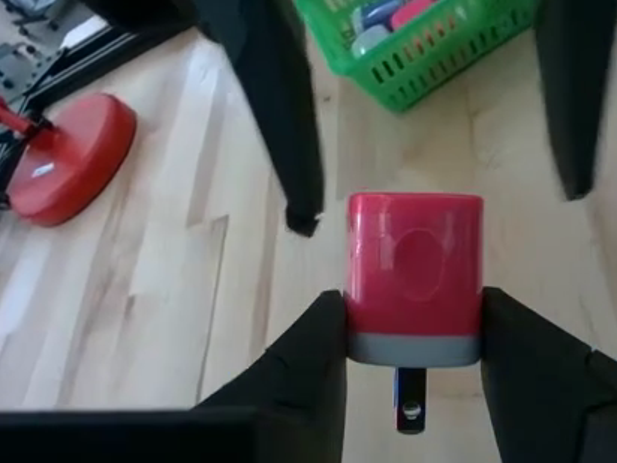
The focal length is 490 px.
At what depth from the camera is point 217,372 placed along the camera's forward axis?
0.287 m

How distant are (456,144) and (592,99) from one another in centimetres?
18.6

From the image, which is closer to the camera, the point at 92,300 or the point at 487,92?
the point at 487,92

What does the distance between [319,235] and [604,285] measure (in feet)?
0.512

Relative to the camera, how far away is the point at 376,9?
1.021ft

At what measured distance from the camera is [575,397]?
60mm

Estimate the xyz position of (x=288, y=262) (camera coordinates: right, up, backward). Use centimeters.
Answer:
(-1.1, -1.9, -29.5)

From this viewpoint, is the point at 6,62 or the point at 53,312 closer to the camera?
the point at 53,312

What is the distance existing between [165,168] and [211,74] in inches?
4.09

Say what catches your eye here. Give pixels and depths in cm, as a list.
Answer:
- red block [412, 270]: 8.8 cm
- green tray [436, 24]: 25.4 cm

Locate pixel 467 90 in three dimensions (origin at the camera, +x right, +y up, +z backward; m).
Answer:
(0.095, 0.084, -0.277)

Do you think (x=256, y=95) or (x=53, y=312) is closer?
(x=256, y=95)

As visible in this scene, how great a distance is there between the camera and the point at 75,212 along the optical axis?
47.7 centimetres

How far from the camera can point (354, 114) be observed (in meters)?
0.325

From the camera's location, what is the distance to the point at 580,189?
0.280 ft

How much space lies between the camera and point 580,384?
6.1 centimetres

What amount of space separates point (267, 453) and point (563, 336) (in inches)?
2.16

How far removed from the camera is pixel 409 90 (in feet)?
0.931
